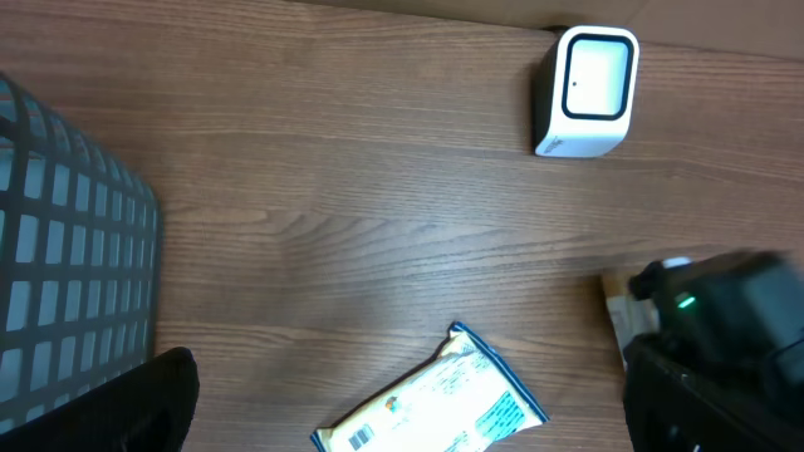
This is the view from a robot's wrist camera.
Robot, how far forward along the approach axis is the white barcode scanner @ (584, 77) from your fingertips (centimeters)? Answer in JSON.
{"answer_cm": 37.3}
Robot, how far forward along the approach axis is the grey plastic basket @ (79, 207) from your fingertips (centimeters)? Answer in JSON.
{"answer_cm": 17.5}
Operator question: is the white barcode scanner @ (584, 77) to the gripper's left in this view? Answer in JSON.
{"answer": false}
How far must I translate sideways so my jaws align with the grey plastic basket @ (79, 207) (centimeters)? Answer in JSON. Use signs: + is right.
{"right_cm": -21.6}
